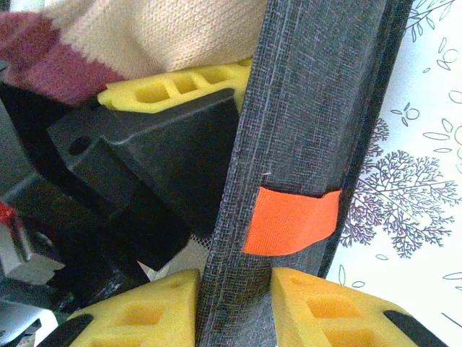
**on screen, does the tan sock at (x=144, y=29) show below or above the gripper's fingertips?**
above

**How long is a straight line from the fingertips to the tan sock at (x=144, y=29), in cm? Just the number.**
8.1

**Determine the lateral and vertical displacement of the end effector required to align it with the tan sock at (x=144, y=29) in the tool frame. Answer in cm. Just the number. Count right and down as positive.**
(-2.5, -7.5)

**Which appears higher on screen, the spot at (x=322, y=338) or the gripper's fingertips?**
the gripper's fingertips

